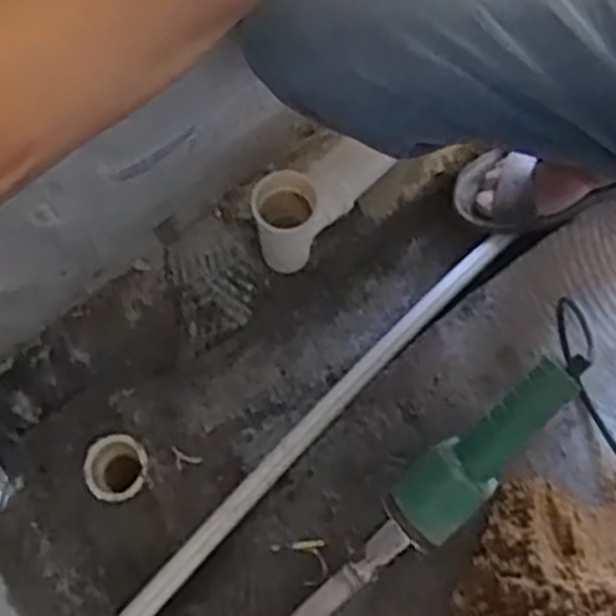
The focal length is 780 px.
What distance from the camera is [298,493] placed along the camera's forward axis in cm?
69.5

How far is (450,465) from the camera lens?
58.7 cm

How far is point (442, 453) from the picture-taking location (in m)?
0.59

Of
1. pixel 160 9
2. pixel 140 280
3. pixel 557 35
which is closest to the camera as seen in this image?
pixel 160 9

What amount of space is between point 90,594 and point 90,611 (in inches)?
0.52

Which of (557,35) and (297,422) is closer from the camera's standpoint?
(557,35)

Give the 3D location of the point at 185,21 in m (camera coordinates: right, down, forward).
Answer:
(-0.049, -0.113, 0.296)

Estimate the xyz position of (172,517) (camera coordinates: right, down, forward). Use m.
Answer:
(-0.122, 0.184, 0.726)

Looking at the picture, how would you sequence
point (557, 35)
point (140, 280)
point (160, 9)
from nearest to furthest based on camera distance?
1. point (160, 9)
2. point (557, 35)
3. point (140, 280)

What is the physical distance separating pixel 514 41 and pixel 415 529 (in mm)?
345

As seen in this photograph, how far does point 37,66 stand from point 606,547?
605 millimetres

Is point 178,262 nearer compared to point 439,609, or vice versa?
point 439,609

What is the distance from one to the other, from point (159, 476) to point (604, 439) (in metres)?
0.40

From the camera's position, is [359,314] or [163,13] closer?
[163,13]

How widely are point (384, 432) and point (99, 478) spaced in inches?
10.26

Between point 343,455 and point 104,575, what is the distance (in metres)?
0.23

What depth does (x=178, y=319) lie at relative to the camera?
28.63 inches

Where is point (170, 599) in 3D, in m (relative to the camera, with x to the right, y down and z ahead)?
(-0.112, 0.235, 0.673)

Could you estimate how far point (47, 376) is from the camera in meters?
0.71

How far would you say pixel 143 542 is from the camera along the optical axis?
72.1cm

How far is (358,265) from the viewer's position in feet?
2.55

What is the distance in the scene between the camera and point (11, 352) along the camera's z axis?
703 millimetres

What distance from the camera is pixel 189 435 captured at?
74.3 centimetres
